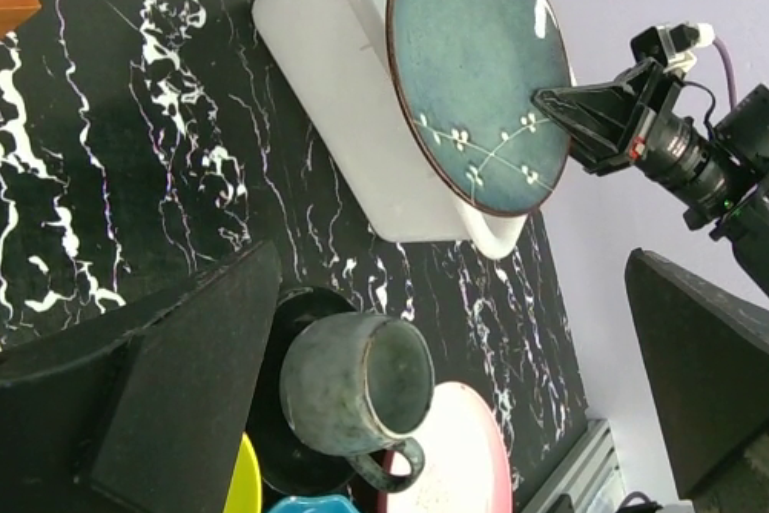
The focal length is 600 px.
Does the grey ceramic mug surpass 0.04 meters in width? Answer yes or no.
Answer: yes
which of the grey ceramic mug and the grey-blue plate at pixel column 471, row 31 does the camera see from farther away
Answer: The grey-blue plate is deeper.
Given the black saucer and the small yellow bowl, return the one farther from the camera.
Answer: The black saucer is the more distant one.
